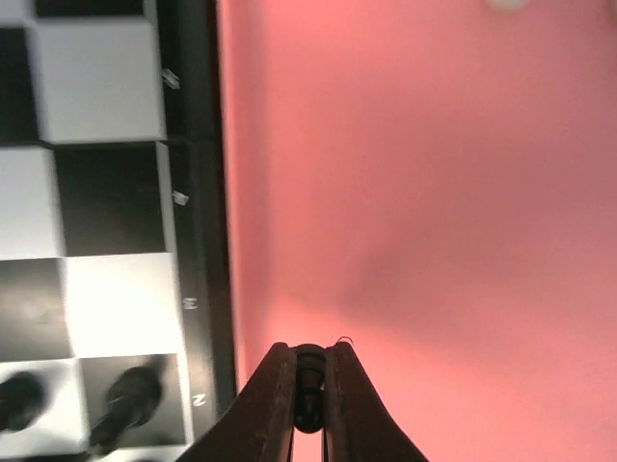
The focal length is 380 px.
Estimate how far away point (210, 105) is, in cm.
10.8
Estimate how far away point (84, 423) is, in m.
0.118
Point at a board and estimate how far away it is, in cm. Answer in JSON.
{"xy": [106, 260], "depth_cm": 11.1}
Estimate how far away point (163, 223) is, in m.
0.110
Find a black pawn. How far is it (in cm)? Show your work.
Pixel: (22, 390)
Opposite edges: (22, 372), (22, 429)
Size in pixels = 429 - 372 = 57 px
Actual size ≈ 1.7 cm
Depth = focal length · actual size / size in pixels = 380 · 1.7 / 57 = 11.3 cm
